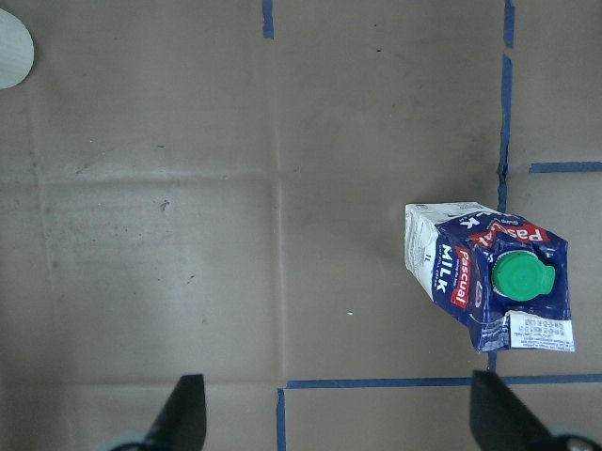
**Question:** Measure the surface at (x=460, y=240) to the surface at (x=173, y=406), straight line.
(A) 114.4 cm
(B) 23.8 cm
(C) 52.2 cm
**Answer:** (B)

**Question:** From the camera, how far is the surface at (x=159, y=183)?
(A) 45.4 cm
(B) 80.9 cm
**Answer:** (A)

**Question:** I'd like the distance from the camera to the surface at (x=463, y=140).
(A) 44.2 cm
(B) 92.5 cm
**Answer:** (A)

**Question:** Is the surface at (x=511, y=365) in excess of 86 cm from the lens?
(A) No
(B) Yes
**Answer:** (A)

